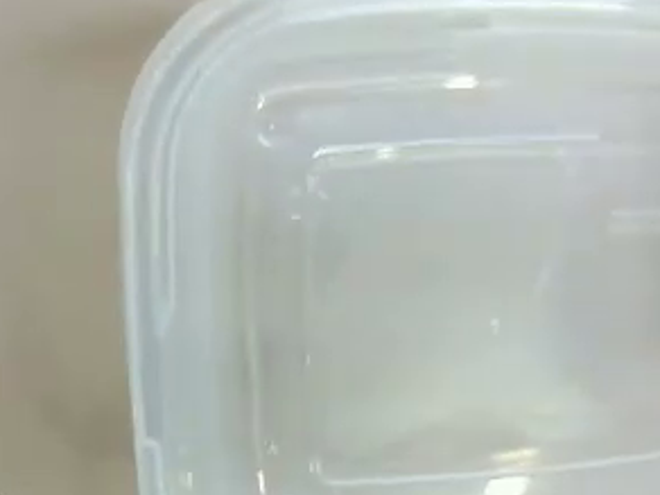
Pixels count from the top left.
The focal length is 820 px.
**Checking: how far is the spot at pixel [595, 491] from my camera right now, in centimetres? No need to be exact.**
30 centimetres or so.

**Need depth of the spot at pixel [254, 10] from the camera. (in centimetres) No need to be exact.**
24 centimetres.

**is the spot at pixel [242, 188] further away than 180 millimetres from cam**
Yes

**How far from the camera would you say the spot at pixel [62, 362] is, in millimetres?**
252 millimetres from the camera.

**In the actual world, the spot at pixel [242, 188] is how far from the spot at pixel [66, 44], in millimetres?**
It's about 69 millimetres.

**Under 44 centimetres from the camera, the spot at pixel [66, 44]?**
Yes

